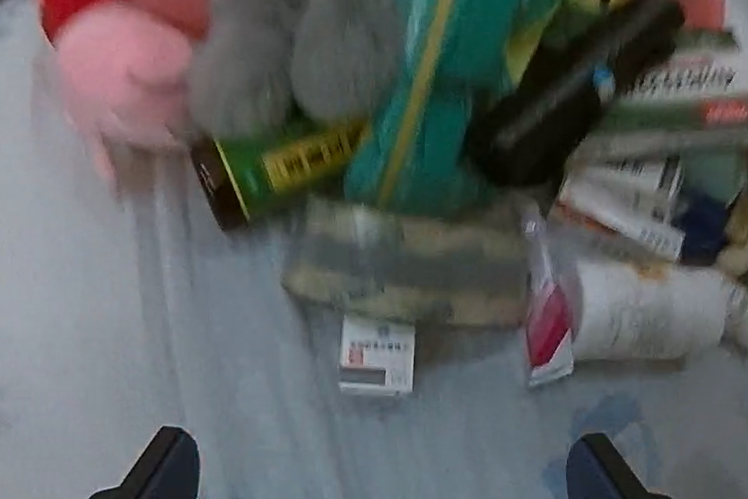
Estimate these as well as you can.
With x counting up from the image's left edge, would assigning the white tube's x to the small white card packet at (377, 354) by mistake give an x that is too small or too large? Too large.
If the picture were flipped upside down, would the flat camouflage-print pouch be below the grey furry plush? No.
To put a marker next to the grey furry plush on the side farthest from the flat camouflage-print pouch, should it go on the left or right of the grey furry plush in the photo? Left.
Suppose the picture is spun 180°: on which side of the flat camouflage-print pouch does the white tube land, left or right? Left.
